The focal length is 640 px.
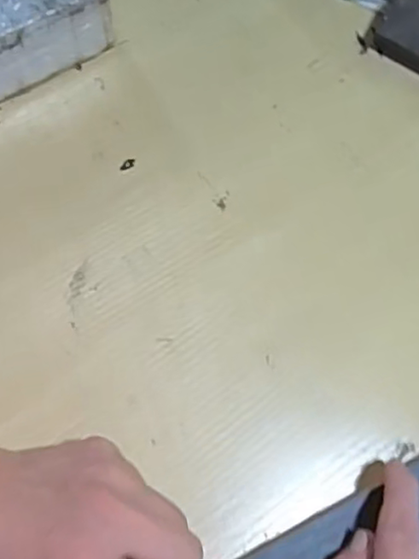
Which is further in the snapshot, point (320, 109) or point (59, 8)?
point (320, 109)

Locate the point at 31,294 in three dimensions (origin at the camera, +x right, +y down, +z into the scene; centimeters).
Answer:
(-11.2, 0.8, 40.2)

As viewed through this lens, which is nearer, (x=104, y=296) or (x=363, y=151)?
(x=104, y=296)

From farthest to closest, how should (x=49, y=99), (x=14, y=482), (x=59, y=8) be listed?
(x=49, y=99), (x=59, y=8), (x=14, y=482)

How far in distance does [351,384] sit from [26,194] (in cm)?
24.4

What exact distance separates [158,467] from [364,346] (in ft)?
0.47

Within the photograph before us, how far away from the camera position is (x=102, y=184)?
1.426 feet

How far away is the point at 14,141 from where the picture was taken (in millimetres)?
444

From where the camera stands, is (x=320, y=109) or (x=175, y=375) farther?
(x=320, y=109)

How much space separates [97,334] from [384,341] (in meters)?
0.18

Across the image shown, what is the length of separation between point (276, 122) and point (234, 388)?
0.647ft

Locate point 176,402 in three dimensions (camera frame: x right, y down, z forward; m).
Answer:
(-0.020, 0.071, 0.386)

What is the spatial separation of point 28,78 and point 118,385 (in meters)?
0.23

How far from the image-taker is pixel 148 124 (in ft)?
1.48

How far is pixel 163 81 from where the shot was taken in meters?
0.47

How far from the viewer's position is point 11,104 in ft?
1.49

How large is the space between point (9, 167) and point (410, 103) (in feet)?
0.99

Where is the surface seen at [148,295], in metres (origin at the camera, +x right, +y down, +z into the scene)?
(-0.039, 0.009, 0.408)

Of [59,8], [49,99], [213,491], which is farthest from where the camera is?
[49,99]

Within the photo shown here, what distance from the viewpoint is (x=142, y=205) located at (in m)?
0.43

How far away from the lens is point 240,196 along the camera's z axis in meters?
0.44

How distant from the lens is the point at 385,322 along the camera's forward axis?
0.41 metres

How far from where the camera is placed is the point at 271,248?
1.416ft
